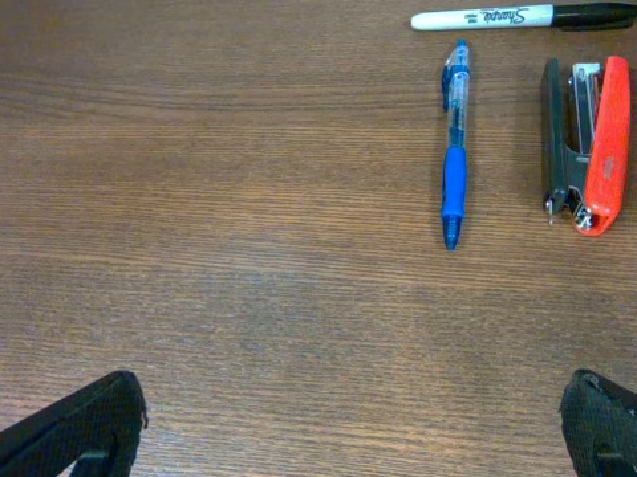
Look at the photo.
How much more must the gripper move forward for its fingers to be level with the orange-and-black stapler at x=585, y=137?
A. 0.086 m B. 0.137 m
B
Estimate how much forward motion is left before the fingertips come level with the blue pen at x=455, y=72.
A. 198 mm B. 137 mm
A
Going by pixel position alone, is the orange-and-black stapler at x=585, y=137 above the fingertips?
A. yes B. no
A
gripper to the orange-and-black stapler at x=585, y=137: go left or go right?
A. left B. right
B
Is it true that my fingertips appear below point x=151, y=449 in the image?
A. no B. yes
A
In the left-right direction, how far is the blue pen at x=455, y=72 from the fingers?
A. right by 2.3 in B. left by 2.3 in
A
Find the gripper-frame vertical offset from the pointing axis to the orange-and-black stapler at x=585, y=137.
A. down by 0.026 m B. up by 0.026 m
B
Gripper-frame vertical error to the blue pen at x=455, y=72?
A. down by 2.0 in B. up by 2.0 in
B
